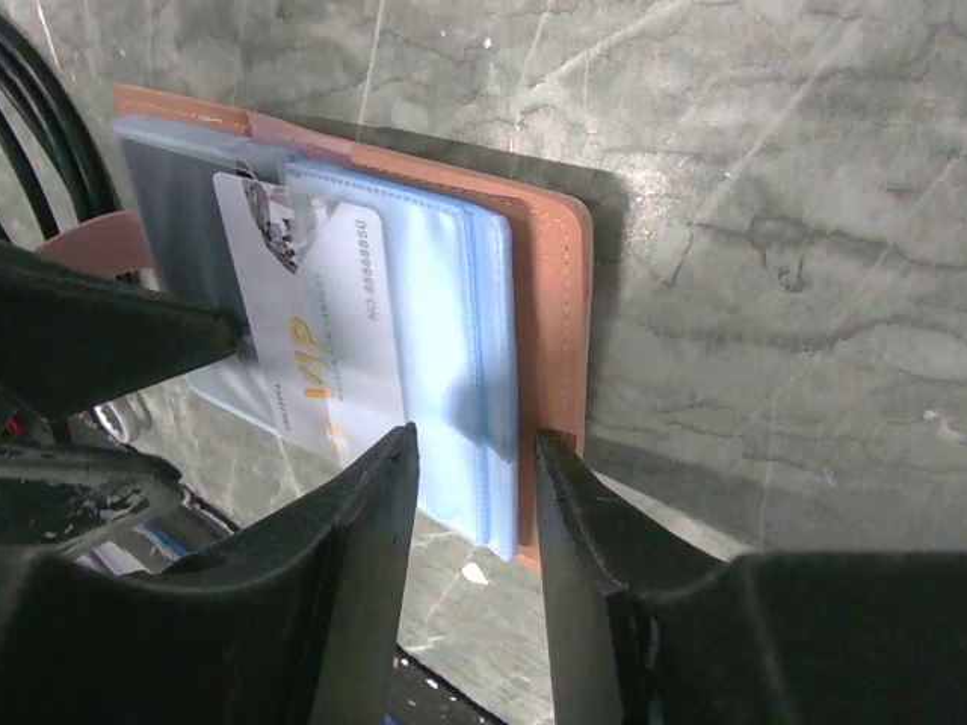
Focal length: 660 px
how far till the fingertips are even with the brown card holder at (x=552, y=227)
roughly 14 millimeters
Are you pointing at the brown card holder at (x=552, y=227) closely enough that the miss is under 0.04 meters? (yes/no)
no
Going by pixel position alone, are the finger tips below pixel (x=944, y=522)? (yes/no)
no
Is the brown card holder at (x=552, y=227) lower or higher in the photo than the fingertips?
higher
